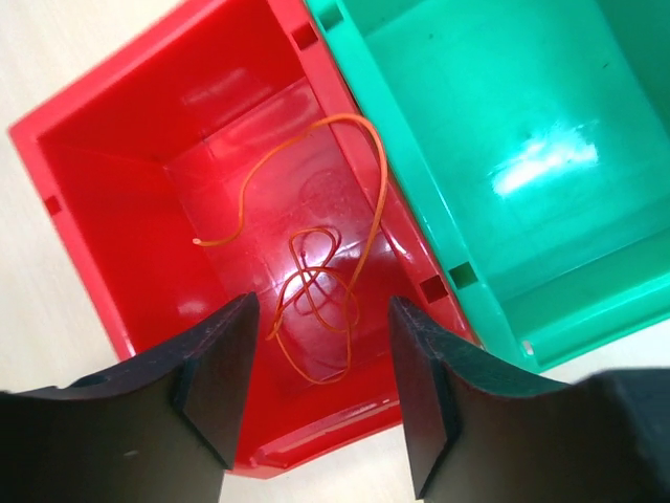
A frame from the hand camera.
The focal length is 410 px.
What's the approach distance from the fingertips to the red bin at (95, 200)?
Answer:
3.9 centimeters
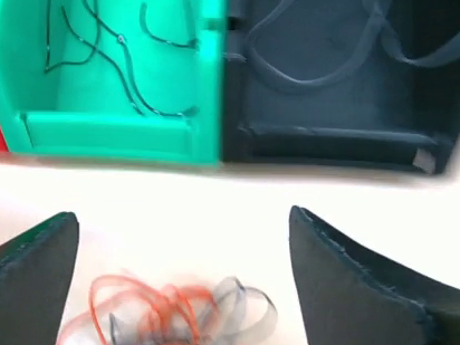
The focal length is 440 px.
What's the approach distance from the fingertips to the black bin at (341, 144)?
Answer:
7.0 centimeters
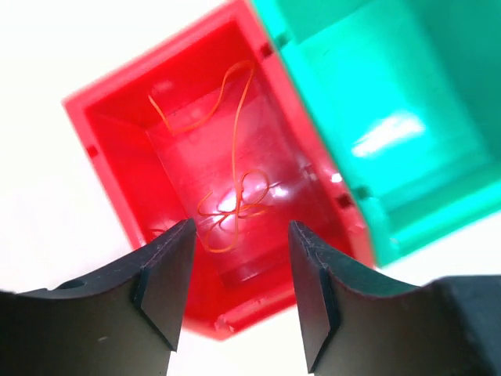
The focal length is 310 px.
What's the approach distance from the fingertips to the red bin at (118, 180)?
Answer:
3.5 centimeters
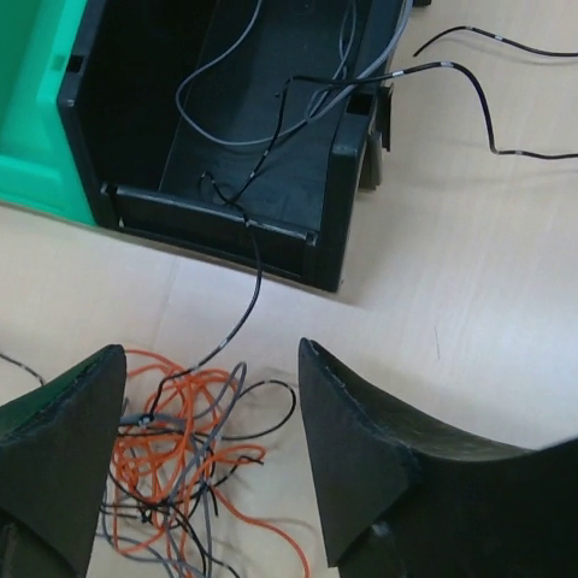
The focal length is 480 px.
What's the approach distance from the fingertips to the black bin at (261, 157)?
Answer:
12.1 centimeters
